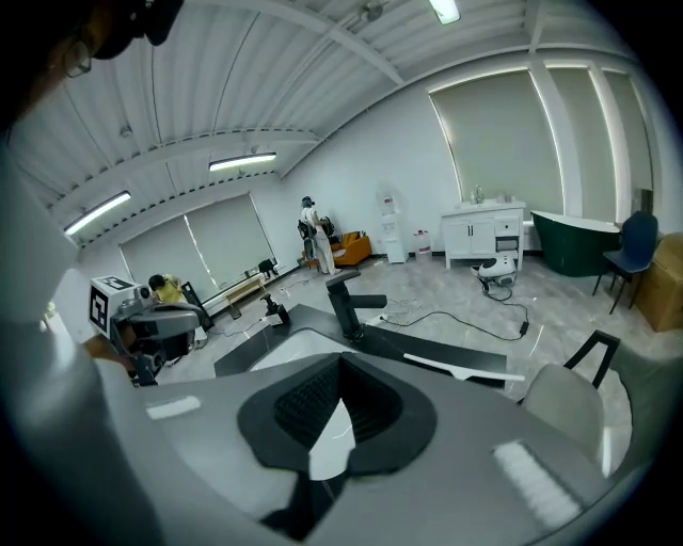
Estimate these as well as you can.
[INFO] camera depth of the surface at (315, 304): 2.43 m
[INFO] viewer distance to the squeegee located at (461, 369): 0.25 m
[INFO] Distance (the squeegee located at (461, 369), the surface at (195, 263)): 4.69 m
[INFO] distance between the surface at (315, 304) and the surface at (313, 239): 1.38 m
[INFO] range to the surface at (342, 291): 0.43 m
[INFO] lens-to-surface at (444, 178) distance: 1.95 m
[INFO] 3D dist the surface at (314, 320) to the surface at (342, 291): 0.26 m
[INFO] 3D distance between the surface at (444, 178) and the surface at (418, 237): 0.99 m
